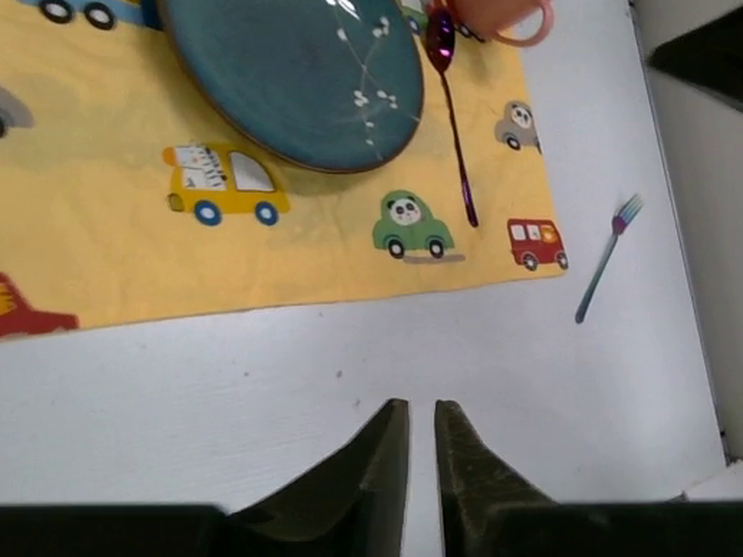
From the hand's current position, the plate located at (314, 75) is to the left.
The scene depth at the plate located at (314, 75) is 44.3 cm.
